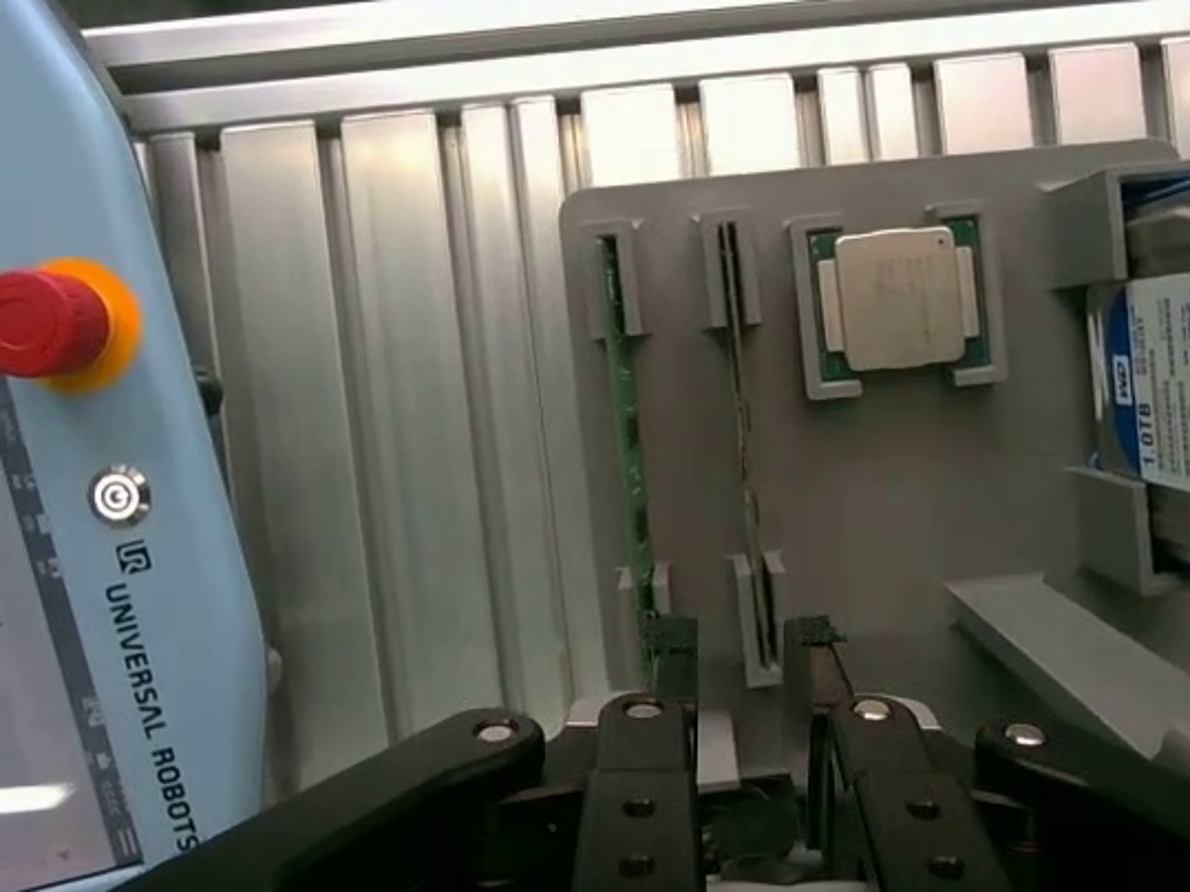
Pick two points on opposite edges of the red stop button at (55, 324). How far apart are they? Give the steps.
Physical size ≈ 2.7 cm
Edge pixels: (55, 272), (55, 376)
Size in pixels = 376 - 272 = 104 px
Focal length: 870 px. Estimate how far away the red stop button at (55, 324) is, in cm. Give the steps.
Distance = focal length * physical size / size in pixels = 870 * 2.7 / 104 = 22.6 cm
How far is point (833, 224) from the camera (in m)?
0.27
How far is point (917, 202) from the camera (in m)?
0.29
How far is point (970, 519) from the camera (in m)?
0.29
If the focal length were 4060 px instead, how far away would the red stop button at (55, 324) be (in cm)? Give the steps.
Distance = focal length * physical size / size in pixels = 4060 * 2.7 / 104 = 105.4 cm
